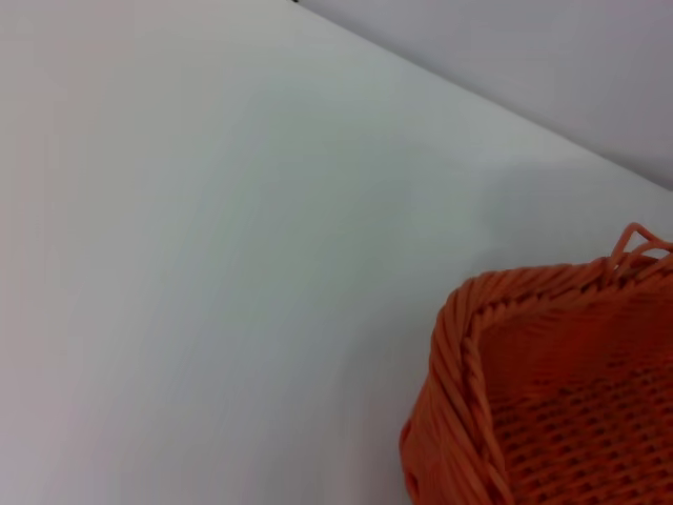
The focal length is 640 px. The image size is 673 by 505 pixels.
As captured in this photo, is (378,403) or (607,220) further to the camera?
(607,220)

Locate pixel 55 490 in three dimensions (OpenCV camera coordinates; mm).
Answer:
(-92, 79, 218)

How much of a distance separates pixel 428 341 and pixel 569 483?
3.34 inches

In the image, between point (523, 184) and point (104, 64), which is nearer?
point (104, 64)

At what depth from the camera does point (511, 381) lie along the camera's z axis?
0.289 m

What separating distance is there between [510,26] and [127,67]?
0.201m

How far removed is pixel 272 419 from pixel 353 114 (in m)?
0.170

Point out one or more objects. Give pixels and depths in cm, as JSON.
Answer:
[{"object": "orange basket", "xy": [557, 389], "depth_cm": 30.3}]

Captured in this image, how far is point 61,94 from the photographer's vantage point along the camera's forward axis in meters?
0.284

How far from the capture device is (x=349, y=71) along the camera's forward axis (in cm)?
35.6

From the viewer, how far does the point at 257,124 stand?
0.316 meters

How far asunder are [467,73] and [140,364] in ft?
0.838

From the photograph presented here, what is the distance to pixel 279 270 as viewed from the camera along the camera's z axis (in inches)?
11.22

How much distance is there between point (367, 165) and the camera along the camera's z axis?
33.1 centimetres

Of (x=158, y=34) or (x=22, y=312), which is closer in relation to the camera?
(x=22, y=312)

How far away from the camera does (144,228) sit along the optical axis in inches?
10.65

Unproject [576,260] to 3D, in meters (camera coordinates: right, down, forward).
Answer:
(0.136, 0.003, 0.355)

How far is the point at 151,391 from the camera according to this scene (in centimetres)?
24.3
